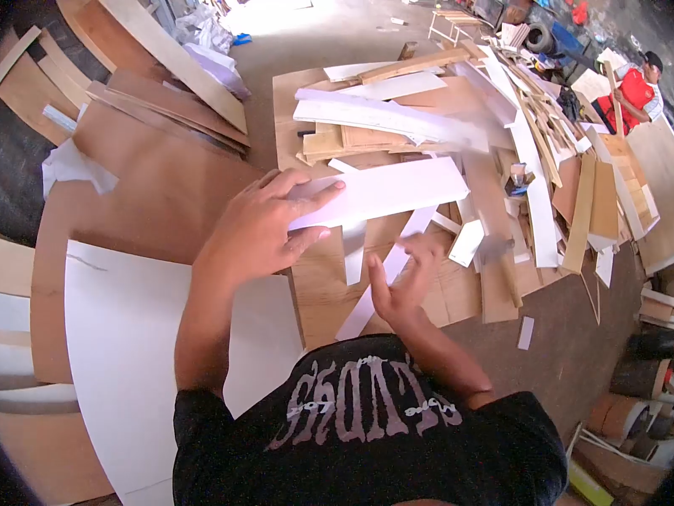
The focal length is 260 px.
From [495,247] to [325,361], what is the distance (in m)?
0.60

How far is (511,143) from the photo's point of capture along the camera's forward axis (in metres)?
0.76

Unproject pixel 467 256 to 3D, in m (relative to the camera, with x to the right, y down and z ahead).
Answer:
(0.393, 0.012, 0.713)

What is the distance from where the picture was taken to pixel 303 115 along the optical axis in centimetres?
78.1

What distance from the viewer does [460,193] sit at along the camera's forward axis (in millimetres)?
334

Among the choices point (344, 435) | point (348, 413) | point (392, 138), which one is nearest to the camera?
point (344, 435)

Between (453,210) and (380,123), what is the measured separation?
376mm

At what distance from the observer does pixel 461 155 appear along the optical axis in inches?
31.59

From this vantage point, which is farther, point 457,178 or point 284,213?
point 457,178

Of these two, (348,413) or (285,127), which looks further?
(285,127)

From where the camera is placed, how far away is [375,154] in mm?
856

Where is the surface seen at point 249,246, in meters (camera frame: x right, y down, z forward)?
(-0.088, -0.006, 0.251)

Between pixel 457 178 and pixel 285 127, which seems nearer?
pixel 457 178

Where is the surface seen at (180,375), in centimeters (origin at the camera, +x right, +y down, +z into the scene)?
(-22.4, 17.8, 29.1)

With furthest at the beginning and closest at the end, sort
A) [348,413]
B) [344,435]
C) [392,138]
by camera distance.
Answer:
[392,138], [348,413], [344,435]

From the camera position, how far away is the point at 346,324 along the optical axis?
690 millimetres

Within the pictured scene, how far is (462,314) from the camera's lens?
73.2 cm

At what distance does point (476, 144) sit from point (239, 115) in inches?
59.30

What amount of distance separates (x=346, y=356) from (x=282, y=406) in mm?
174

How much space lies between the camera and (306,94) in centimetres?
78.4

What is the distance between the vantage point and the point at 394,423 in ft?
0.86

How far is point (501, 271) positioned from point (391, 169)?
587 mm

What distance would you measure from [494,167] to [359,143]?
0.49m
